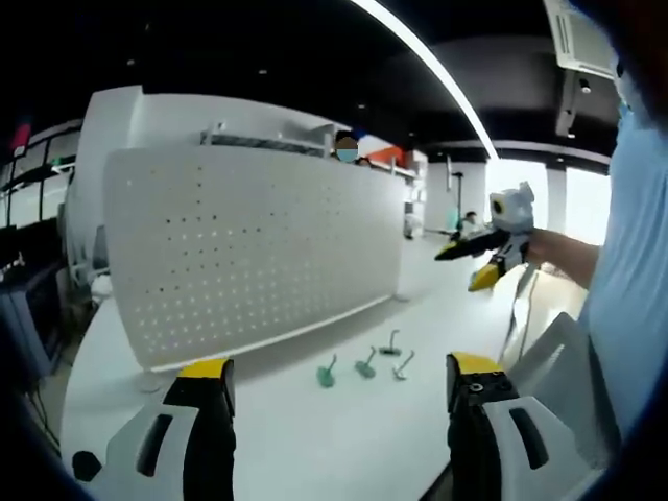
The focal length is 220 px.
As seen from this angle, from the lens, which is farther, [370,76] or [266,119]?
[266,119]

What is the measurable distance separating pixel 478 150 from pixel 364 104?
3.150m

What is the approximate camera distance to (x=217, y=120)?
2100 millimetres

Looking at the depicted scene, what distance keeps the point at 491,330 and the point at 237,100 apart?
3.301m

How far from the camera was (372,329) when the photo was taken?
1.618 feet

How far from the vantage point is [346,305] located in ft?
1.804

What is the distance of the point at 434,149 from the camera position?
4636 mm

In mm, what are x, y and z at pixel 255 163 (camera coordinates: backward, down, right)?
(-333, -154, -140)

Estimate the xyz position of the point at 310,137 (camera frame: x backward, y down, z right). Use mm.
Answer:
(-2975, -1760, -417)

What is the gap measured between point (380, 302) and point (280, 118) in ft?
9.861

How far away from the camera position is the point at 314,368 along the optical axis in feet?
1.154

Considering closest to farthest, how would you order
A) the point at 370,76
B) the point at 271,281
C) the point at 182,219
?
the point at 182,219, the point at 271,281, the point at 370,76

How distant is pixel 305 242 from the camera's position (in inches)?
17.06

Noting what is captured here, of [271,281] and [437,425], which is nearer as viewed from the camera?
[437,425]

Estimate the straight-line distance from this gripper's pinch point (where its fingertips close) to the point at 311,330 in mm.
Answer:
380

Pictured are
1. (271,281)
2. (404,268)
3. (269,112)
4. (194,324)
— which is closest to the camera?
(194,324)

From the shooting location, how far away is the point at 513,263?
21.9 cm

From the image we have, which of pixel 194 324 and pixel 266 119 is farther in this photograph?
pixel 266 119

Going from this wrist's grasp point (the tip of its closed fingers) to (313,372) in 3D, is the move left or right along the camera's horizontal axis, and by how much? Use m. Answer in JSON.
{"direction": "left", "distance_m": 0.040}

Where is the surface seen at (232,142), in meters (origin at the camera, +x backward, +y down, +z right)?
(-2.046, -1.257, -1.188)

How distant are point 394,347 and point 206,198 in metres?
0.441

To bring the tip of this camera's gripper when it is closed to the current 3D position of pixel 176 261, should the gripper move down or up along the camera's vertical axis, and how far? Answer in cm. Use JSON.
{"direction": "up", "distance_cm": 4.0}

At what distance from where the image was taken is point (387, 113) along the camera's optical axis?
123.29 inches

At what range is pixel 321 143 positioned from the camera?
111.89 inches

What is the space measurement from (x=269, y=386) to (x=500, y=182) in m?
5.419

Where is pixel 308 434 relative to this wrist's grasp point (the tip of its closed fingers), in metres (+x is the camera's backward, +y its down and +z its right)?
(-0.088, 0.180, -0.036)

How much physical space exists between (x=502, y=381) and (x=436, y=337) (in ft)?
1.412
